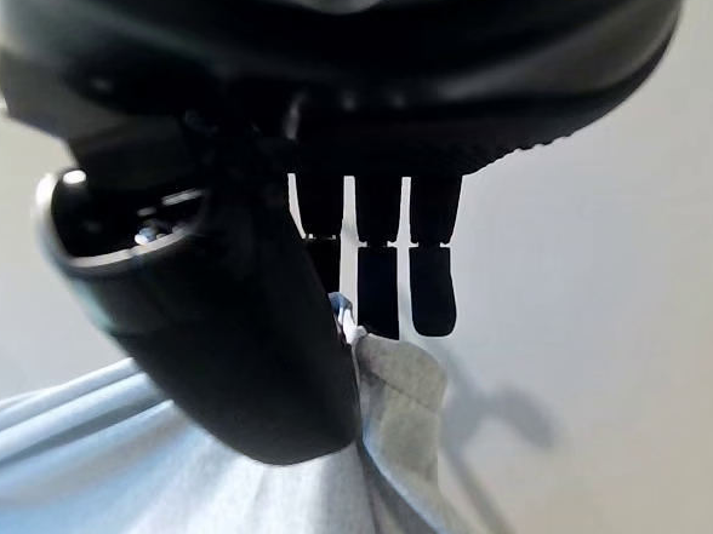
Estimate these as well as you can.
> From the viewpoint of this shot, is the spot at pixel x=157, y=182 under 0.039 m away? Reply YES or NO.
NO
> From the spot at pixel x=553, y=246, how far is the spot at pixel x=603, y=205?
55 mm
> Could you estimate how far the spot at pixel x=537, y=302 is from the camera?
370 mm
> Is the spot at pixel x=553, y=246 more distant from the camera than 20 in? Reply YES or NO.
NO
